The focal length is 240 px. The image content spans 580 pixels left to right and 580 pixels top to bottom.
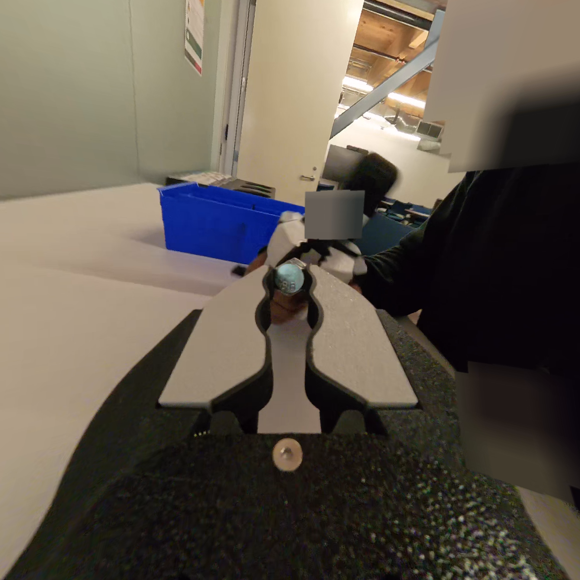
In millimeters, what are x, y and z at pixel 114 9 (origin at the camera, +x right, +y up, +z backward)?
(-476, 758, -658)

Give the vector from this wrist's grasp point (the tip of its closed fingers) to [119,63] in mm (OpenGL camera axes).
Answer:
(-500, 653, -568)

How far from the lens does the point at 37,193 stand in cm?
53.5

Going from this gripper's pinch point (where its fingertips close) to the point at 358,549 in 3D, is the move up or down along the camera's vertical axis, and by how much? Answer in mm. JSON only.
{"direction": "down", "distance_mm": 51}

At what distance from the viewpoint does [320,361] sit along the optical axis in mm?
76

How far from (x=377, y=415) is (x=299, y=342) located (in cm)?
22.5

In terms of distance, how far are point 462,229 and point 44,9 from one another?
869 millimetres

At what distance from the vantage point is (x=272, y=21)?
218.6 centimetres

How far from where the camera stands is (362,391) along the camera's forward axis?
0.219 feet

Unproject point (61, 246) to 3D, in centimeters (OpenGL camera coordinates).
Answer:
(-33.4, 6.3, -35.5)

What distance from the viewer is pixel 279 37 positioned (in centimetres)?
223.2

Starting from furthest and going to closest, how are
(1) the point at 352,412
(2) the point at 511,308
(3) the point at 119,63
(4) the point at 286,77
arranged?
(4) the point at 286,77, (3) the point at 119,63, (2) the point at 511,308, (1) the point at 352,412

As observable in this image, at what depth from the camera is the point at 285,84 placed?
2376 millimetres

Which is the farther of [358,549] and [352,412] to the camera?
[352,412]

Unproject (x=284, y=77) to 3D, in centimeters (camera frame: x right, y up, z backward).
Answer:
(-5.1, 205.8, -235.3)

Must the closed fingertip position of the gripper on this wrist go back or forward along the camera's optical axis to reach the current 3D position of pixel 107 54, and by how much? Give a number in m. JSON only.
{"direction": "forward", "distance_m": 0.516}

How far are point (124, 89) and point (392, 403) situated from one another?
3.578ft

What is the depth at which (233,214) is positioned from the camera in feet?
1.309

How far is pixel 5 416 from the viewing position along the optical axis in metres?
0.150

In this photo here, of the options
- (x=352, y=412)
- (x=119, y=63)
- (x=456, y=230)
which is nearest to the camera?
(x=352, y=412)

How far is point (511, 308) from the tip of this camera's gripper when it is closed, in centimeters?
24.3

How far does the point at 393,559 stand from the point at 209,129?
210.1 cm

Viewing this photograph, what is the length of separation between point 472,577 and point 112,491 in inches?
2.43

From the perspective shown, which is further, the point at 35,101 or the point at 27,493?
the point at 35,101

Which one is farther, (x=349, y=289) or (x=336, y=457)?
(x=349, y=289)

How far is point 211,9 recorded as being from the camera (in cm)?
135.3

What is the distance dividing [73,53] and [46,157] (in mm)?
253
